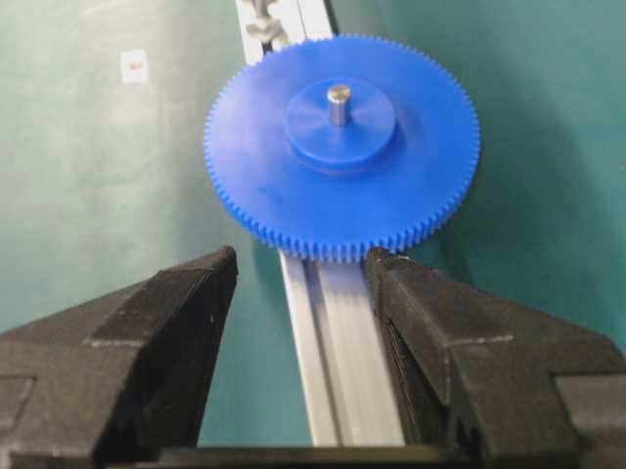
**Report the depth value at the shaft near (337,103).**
12.7 inches.

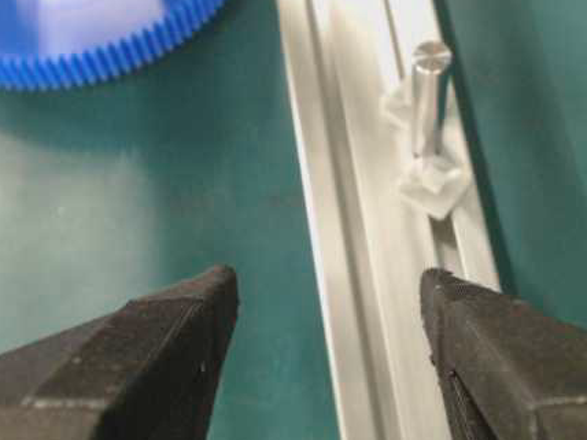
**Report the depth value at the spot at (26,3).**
14.5 inches.

